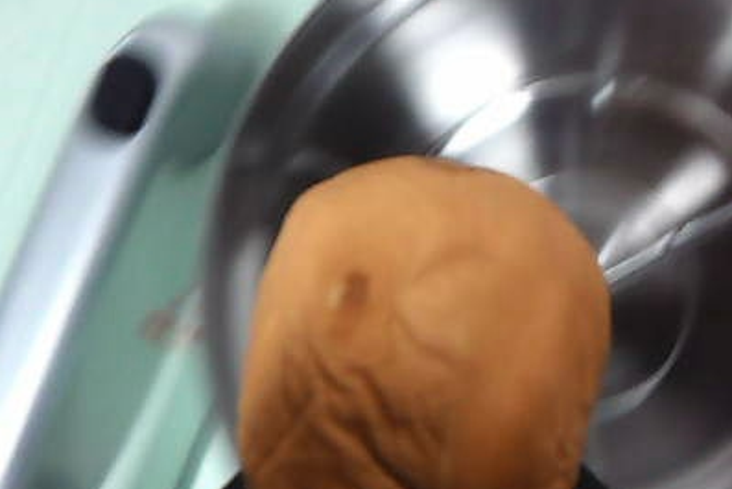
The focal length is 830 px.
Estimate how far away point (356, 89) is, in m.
0.191
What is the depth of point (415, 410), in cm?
8.2
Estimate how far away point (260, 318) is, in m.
0.096
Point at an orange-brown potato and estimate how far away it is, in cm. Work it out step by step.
Location: (432, 331)
Edge pixels: (240, 421), (575, 478)
Size in pixels = √((575 − 240)² + (478 − 421)²) = 340 px
Physical size ≈ 3.7 cm
Depth = focal length × physical size / size in pixels = 830 × 3.7 / 340 = 9.0 cm
